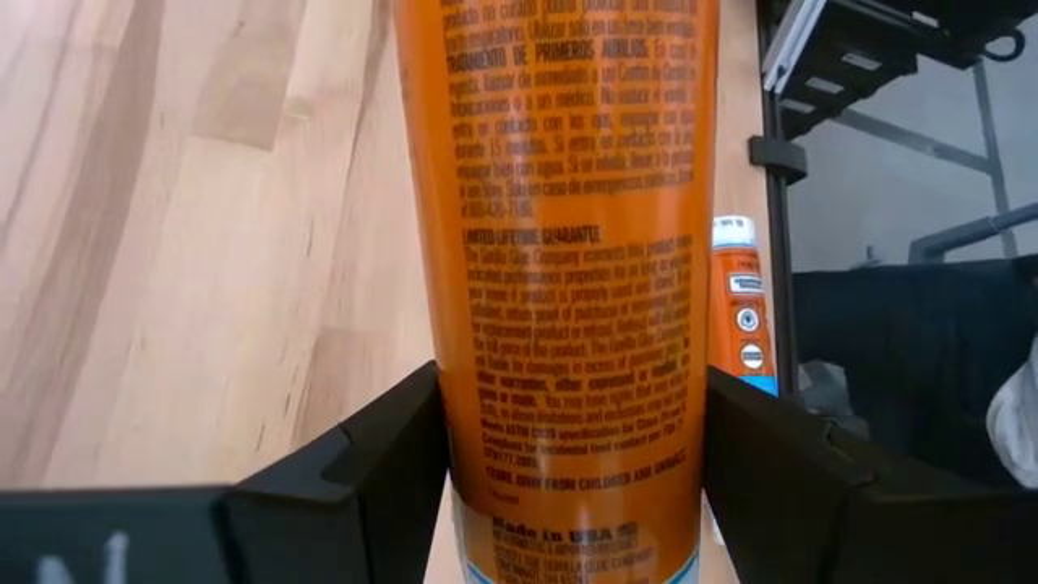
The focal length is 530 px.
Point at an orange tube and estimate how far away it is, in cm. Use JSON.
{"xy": [560, 86], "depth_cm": 6.9}
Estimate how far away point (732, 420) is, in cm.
8.4
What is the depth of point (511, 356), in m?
0.08
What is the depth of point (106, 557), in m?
0.04
